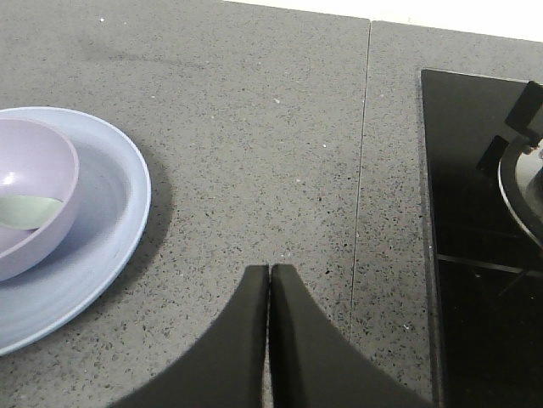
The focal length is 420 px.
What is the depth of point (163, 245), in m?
0.326
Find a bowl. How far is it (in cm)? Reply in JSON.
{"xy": [38, 156], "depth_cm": 32.9}
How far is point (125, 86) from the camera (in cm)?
45.3
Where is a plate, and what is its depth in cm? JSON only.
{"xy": [40, 299], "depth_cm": 28.6}
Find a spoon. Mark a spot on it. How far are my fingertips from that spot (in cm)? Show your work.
Where the fingertips would meet: at (272, 295), depth ≈ 12.0 cm
Spoon: at (21, 212), depth ≈ 31.5 cm
Ahead = object depth - fingertip depth = 31.5 - 12.0 = 19.5 cm
Right of the fingertips ≈ -18.7 cm
Down from the fingertips ≈ -1.4 cm
Distance = sqrt(ahead^2 + right^2 + down^2) = sqrt(19.5^2 + (-18.7)^2 + (-1.4)^2) = 27.1 cm
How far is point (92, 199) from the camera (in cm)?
34.4
